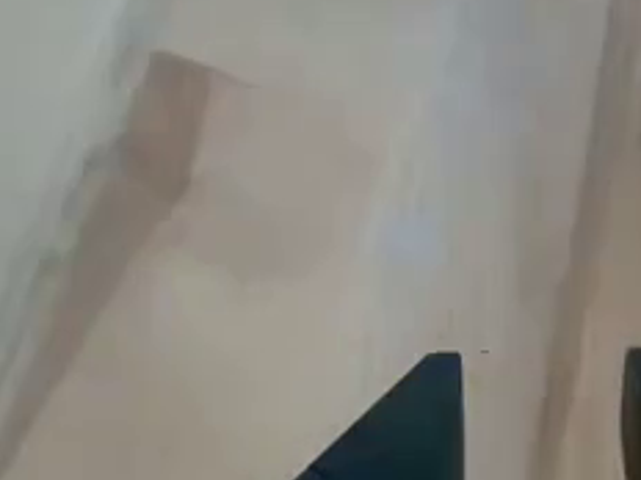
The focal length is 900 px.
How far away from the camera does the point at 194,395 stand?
5.84 inches

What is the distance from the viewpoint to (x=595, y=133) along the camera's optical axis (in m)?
0.170

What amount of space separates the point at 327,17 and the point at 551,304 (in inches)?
2.67

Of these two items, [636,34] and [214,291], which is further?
[636,34]

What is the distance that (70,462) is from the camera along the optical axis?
5.65 inches

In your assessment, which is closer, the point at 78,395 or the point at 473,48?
the point at 78,395

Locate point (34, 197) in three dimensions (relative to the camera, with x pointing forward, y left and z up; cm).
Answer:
(15.4, 4.6, 0.7)

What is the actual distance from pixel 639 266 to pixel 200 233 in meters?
0.081

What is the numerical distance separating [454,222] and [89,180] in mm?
63

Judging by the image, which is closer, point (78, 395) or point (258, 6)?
point (78, 395)

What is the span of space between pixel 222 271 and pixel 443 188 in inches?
1.66

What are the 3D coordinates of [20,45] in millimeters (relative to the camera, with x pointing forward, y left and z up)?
(161, 50, 33)

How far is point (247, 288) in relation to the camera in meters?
0.154

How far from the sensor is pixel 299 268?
156mm

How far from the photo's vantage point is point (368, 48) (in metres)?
0.169

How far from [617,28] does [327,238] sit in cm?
7.6

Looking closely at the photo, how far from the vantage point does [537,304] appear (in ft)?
0.521

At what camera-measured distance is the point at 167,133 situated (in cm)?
16.0

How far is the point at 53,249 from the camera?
15.2cm

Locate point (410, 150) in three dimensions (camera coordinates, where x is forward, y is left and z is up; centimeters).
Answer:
(16.5, -1.7, 1.7)

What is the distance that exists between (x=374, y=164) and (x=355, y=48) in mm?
23
